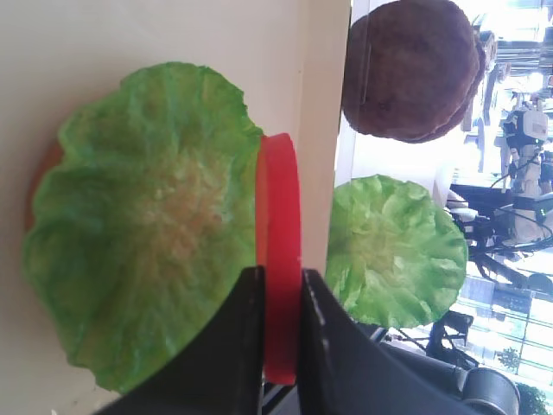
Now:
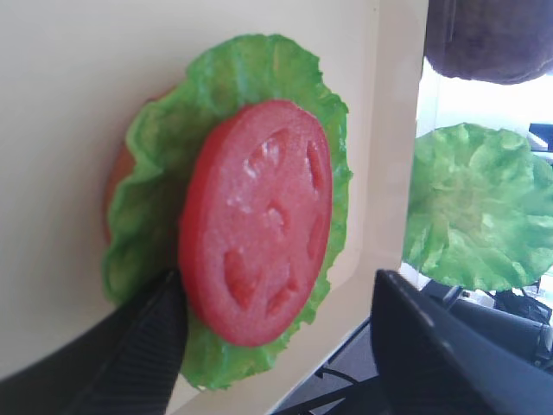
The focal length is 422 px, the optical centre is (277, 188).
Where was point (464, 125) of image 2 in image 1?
[377, 177]
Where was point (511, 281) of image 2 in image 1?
[419, 319]
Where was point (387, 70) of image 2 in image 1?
[312, 124]
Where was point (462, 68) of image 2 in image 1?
[374, 127]
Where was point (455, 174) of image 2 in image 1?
[371, 219]
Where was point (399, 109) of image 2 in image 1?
[321, 157]
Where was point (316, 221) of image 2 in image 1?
moved
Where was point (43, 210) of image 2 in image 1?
out of view
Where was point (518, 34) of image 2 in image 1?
[417, 102]
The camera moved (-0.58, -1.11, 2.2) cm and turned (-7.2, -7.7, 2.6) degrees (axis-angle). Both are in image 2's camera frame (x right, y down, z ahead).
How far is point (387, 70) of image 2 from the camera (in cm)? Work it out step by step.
Same point in image 1: (312, 124)
Lens distortion: small
Corrected for the turn = (312, 124) rotated by (7.2, 7.7, -2.6) degrees = (368, 63)
Shift in x = 368 - 387 = -19 px
Pixels from centre = 368 - 277 = 91 px
Depth = (focal length × move right - pixels from centre × move ahead) / shift = (422 × (-0.58) - 91 × 2.2) / (-19) = (-244.76 - 200.2) / (-19) = -444.96 / (-19) = 23.4 cm
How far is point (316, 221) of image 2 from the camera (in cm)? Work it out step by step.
Same point in image 1: it moved, so can't triangulate
Depth ≈ 14.7 cm
